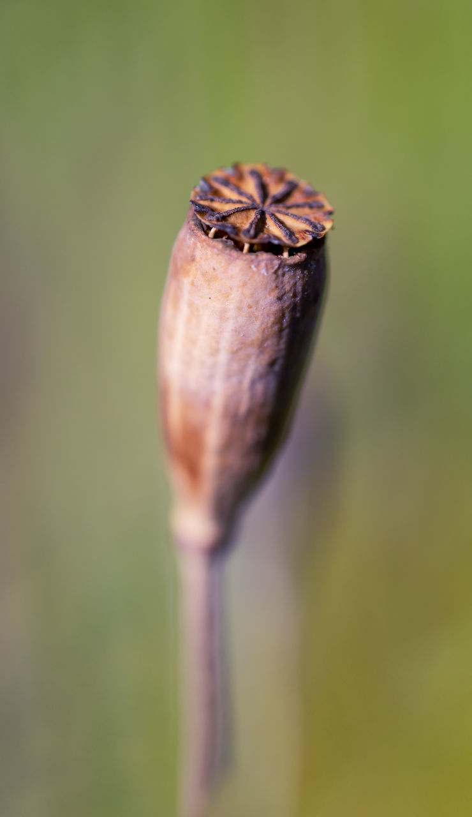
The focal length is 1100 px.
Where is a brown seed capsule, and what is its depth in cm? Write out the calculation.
Position in the image: (236, 338)
Endpoints: (198, 547), (266, 168)
Size in pixels = √((266 - 198)² + (547 - 168)²) = 385 px
Actual size ≈ 1.8 cm
Depth = focal length × actual size / size in pixels = 1100 × 1.8 / 385 = 5.1 cm
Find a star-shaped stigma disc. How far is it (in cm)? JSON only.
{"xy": [262, 206], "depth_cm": 5.2}
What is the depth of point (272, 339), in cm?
5.1
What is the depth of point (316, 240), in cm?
4.9
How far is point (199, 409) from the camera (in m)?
0.06
